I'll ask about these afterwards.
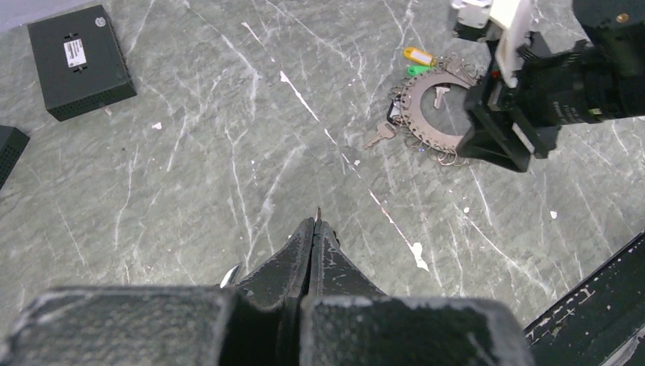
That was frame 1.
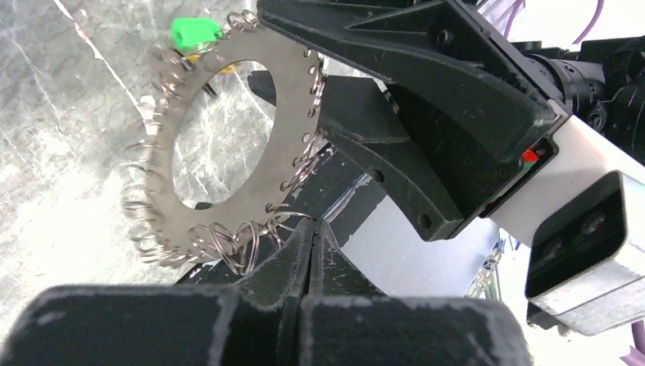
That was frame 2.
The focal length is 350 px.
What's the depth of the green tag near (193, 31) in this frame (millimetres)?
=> ~249 mm
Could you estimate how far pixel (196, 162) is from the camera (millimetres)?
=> ~290 mm
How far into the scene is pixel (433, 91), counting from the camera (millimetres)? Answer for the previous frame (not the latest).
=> ~489 mm
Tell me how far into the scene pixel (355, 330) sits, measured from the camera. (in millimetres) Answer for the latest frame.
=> ~31 mm
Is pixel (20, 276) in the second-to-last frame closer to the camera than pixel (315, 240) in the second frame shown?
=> no
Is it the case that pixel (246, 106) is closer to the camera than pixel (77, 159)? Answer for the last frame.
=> no
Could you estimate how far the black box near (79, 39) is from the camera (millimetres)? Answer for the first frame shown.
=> ~484 mm
